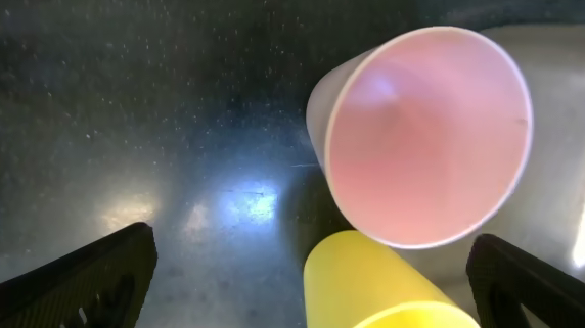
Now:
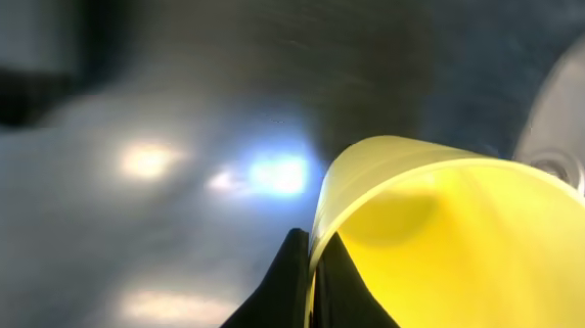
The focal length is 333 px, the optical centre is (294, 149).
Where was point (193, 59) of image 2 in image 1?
[33, 204]
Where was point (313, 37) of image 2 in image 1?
[148, 153]
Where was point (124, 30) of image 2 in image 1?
out of view
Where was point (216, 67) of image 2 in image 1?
[59, 205]
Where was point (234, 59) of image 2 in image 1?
[76, 193]
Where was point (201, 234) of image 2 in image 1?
out of view
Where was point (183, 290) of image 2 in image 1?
out of view
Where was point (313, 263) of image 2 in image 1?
on the gripper
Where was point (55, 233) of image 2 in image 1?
out of view
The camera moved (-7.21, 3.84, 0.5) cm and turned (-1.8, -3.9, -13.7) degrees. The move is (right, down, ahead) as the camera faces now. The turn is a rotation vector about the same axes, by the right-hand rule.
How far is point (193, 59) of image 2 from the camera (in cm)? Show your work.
Match in image 1: (33, 204)
Lens distortion: small
Without the rotation = (33, 204) rotated by (1.8, 3.9, 13.7) degrees = (64, 134)
Disparity in x = 64 - 193 = -129 px
Pixels from centre = 64 - 294 = -230 px
Depth = (focal length * move right - pixels from centre * move ahead) / disparity = (333 * (-7.21) - (-230) * 0.5) / (-129) = (-2400.93 - (-115)) / (-129) = -2285.93 / (-129) = 17.7 cm
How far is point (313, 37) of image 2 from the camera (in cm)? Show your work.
Match in image 1: (148, 153)
Lens distortion: small
Without the rotation = (148, 153) rotated by (1.8, 3.9, 13.7) degrees = (178, 111)
Disparity in x = 178 - 313 = -135 px
Pixels from centre = 178 - 294 = -116 px
Depth = (focal length * move right - pixels from centre * move ahead) / disparity = (333 * (-7.21) - (-116) * 0.5) / (-135) = (-2400.93 - (-58)) / (-135) = -2342.93 / (-135) = 17.4 cm
